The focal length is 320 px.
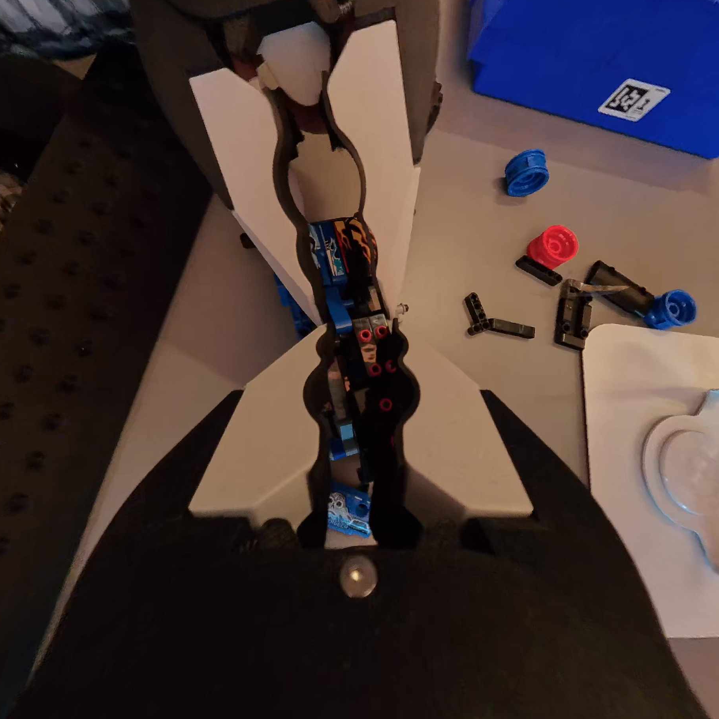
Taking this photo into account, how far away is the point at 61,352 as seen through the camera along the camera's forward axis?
18.4 centimetres

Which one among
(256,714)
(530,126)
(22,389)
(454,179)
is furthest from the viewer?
(530,126)

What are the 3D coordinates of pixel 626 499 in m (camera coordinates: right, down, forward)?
(0.200, 0.105, 0.238)

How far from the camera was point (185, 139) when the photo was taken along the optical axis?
113 millimetres

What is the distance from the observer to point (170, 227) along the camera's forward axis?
212mm

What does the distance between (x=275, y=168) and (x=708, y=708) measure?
43.1cm

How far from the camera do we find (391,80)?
0.338ft

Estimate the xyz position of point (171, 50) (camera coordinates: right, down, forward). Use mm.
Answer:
(-60, -99, 101)

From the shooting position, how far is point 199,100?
4.22 inches

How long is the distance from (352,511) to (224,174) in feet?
0.615

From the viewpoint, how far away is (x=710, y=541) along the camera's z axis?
237 millimetres

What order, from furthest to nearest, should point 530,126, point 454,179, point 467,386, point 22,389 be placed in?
point 530,126 > point 454,179 > point 22,389 > point 467,386

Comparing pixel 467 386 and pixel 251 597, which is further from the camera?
pixel 467 386

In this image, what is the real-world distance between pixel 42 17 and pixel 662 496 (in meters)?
0.520

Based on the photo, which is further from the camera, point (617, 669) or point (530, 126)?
point (530, 126)

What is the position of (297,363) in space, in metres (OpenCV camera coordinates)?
(-0.020, 0.001, 0.104)

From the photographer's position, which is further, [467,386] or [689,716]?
[467,386]

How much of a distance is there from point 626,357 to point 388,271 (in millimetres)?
245

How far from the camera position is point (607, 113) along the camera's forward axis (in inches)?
11.33

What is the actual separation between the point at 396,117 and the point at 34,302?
22.2cm

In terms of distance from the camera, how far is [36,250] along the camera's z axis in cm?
19.1

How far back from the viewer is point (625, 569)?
5.4 centimetres

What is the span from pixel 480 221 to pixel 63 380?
0.311 m
